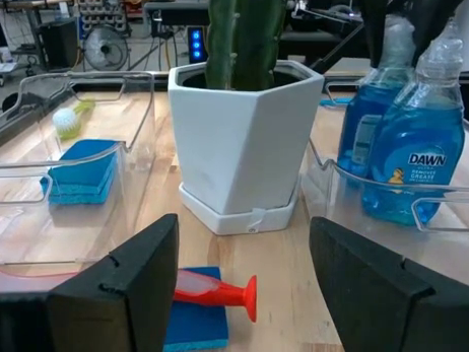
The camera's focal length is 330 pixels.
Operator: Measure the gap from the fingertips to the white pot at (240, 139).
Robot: 16.5 cm.
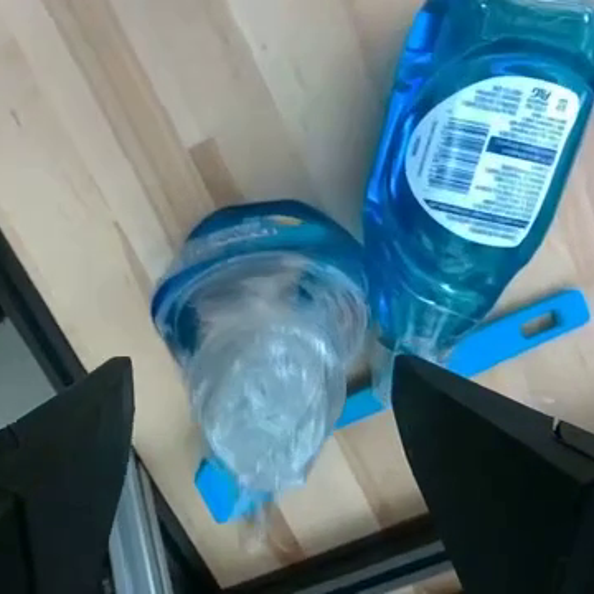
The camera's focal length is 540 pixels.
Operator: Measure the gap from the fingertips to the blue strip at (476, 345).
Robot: 17.7 cm.
